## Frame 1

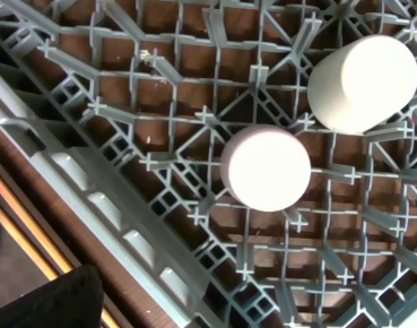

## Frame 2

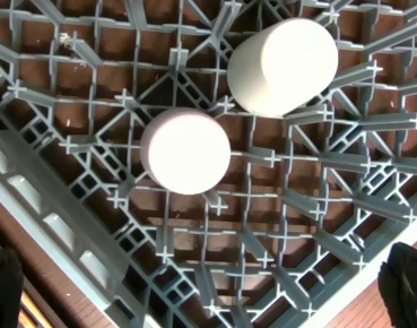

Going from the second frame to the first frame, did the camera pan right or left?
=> left
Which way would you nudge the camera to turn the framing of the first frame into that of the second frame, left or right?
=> right
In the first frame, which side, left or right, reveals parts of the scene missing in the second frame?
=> left
